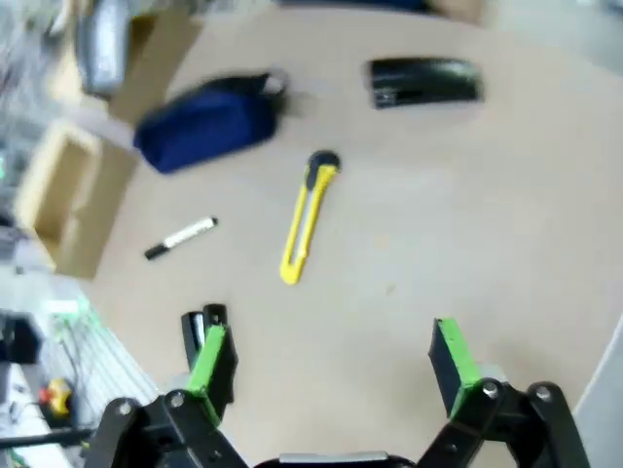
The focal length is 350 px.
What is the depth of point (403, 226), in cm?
33.9
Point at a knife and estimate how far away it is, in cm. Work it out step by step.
Location: (307, 217)
Edge pixels: (282, 279), (329, 151)
Apparent span = √((329 − 282)² + (279 − 151)²) = 136 px
Real span ≈ 14.8 cm
Distance from the camera = focal length × real span / apparent span = 350 × 14.8 / 136 = 38.1 cm
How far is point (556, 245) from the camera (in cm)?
27.2
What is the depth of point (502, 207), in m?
0.299
